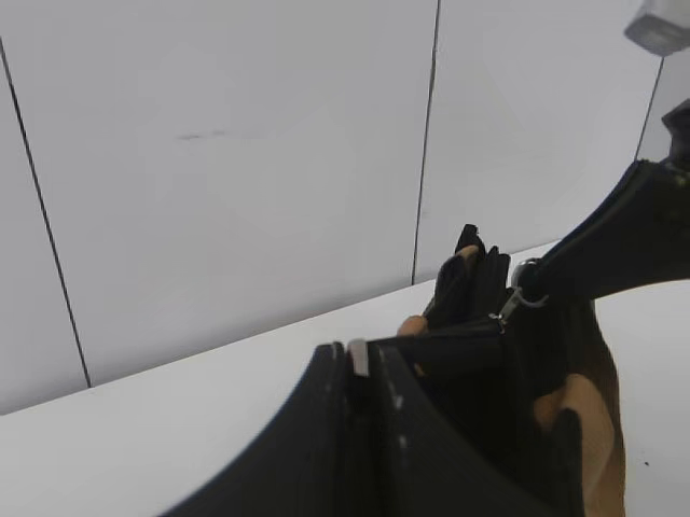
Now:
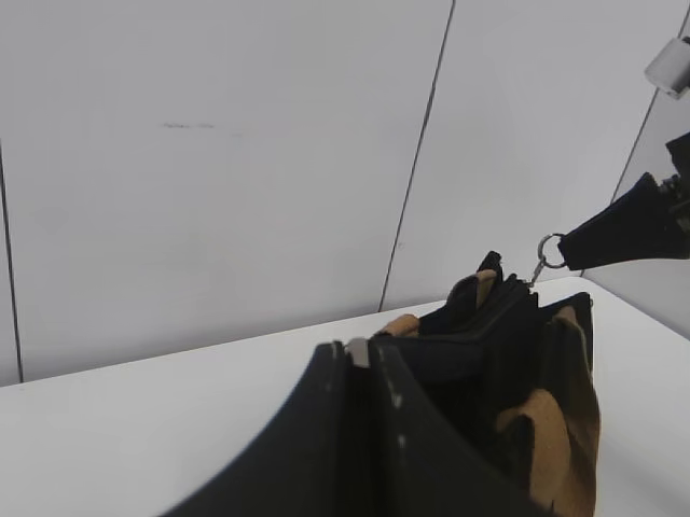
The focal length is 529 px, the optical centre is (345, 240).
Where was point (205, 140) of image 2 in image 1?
[219, 144]
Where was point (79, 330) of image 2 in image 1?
[133, 333]
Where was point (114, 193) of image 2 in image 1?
[144, 205]
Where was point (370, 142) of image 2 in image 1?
[378, 122]
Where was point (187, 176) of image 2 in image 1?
[207, 180]
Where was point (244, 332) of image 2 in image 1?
[284, 317]
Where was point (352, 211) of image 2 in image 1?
[370, 191]
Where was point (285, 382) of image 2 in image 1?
hidden
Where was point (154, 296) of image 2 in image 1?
[196, 295]
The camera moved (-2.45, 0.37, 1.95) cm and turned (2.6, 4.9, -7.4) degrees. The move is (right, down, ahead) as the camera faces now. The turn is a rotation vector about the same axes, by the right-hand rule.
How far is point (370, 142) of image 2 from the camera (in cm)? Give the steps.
In image 1: (378, 122)
Lens distortion: small
Corrected for the turn = (378, 122) rotated by (-2.6, -4.9, 7.4) degrees = (346, 149)
Parallax in x = 346 − 370 = -24 px
Pixels from centre = 346 − 345 = 1 px
Depth = (focal length × move right − pixels from centre × move ahead) / parallax = (529 × (-2.45) − 1 × 1.95) / (-24) = (-1296.05 − 1.95) / (-24) = -1298 / (-24) = 54.1 cm
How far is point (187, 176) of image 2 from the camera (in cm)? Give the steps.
In image 1: (207, 180)
Lens distortion: small
Corrected for the turn = (207, 180) rotated by (-2.6, -4.9, 7.4) degrees = (166, 182)
Parallax in x = 166 − 187 = -21 px
Pixels from centre = 166 − 345 = -179 px
Depth = (focal length × move right − pixels from centre × move ahead) / parallax = (529 × (-2.45) − (-179) × 1.95) / (-21) = (-1296.05 − (-349.05)) / (-21) = -947 / (-21) = 45.1 cm
